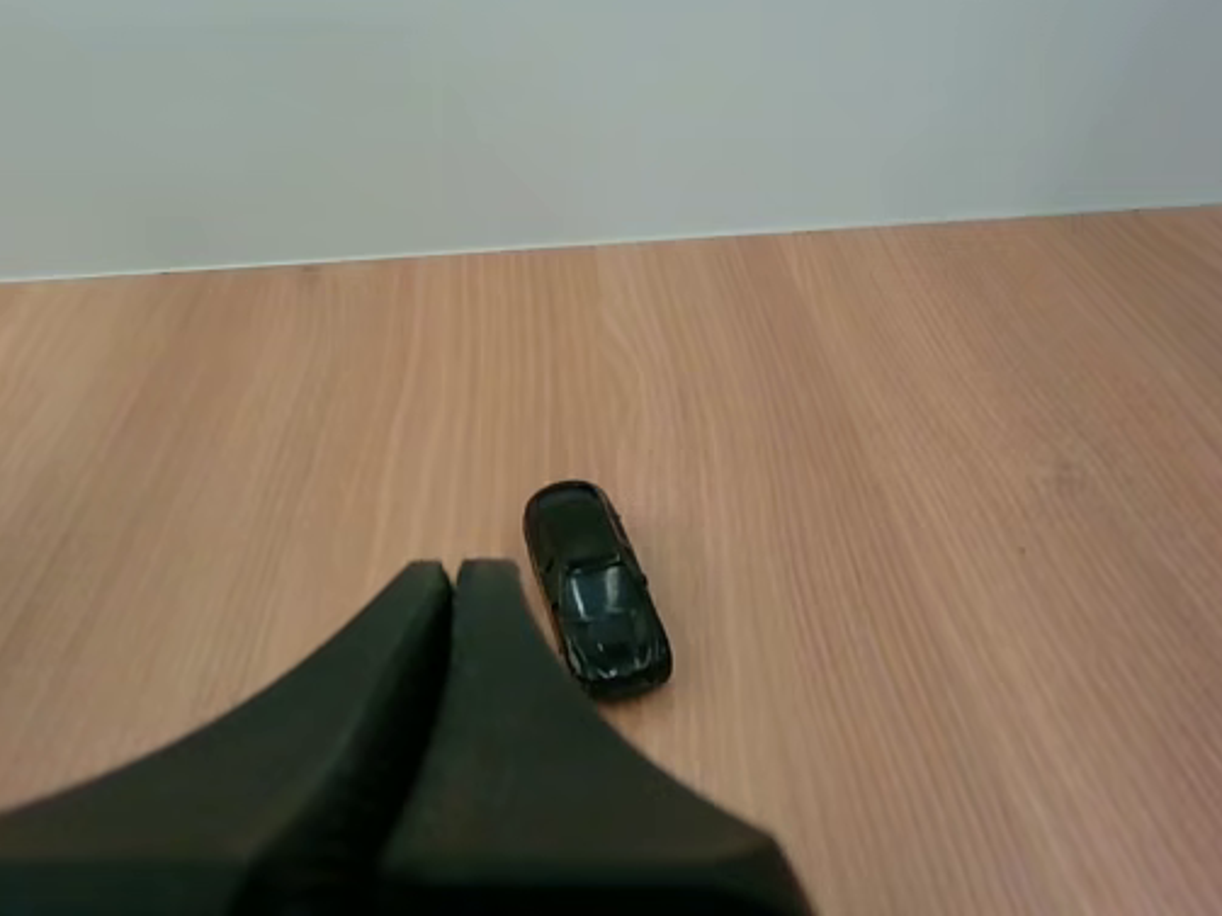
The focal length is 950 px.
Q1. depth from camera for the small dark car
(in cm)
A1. approx. 24.4cm

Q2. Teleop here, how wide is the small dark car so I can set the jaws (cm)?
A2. approx. 2.7cm

